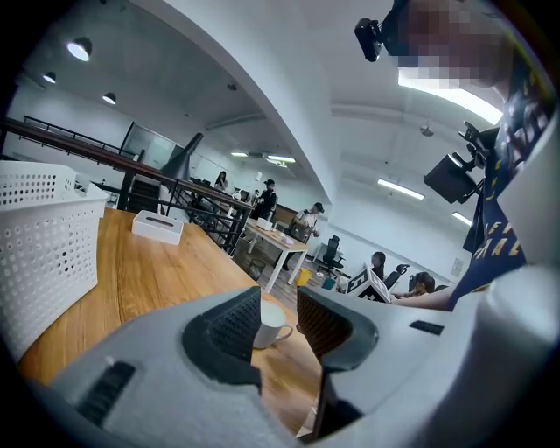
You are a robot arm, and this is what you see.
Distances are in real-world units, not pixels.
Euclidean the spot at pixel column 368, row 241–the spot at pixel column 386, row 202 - 1.47 meters
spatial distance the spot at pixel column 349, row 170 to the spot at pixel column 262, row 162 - 3.73 meters
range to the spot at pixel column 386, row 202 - 3.66 meters
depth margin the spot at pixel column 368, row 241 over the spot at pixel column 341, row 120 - 1.51 meters
